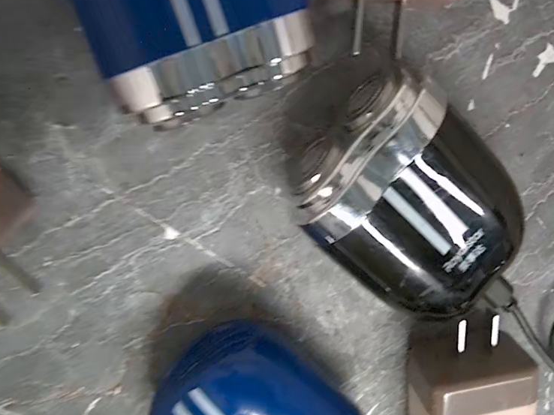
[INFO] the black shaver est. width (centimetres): 6
